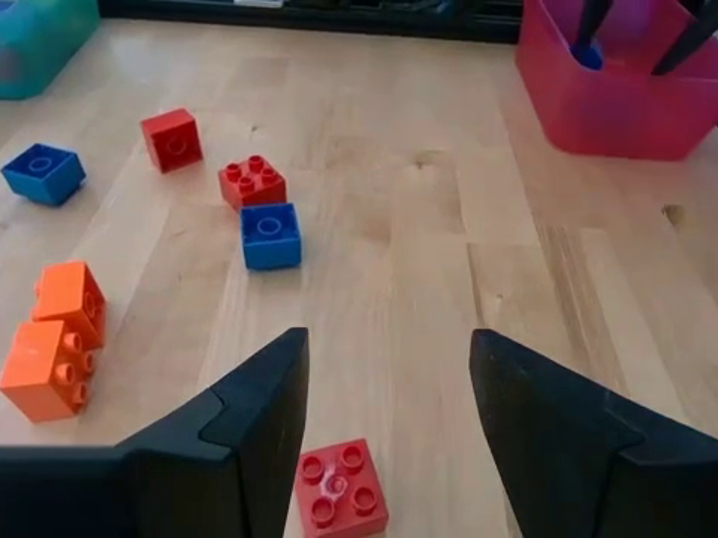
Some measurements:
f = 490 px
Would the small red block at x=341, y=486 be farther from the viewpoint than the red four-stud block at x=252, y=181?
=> Nope
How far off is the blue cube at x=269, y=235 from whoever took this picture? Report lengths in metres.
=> Approx. 0.268 metres
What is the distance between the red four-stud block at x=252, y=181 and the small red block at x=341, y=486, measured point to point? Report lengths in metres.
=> Approx. 0.186 metres
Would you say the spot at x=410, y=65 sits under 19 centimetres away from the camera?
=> Nope
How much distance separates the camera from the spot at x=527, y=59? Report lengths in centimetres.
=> Approx. 43.9 centimetres
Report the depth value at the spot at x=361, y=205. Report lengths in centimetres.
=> Approx. 32.2 centimetres
